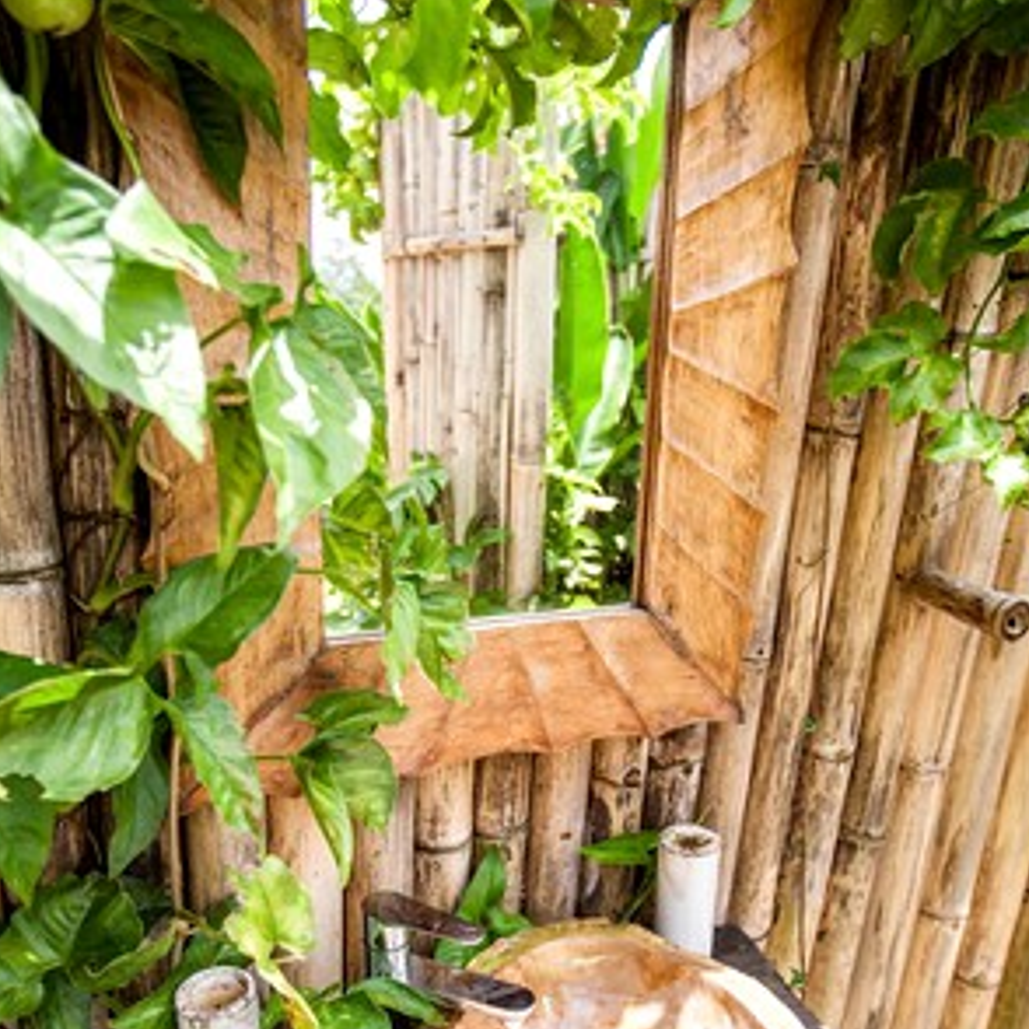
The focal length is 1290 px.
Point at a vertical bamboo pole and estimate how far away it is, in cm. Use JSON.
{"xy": [789, 509], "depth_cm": 120.6}
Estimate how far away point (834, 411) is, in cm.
117.6
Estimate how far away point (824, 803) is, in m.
1.360
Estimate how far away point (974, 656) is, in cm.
137.3
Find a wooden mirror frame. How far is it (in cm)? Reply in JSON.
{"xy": [684, 390], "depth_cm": 110.9}
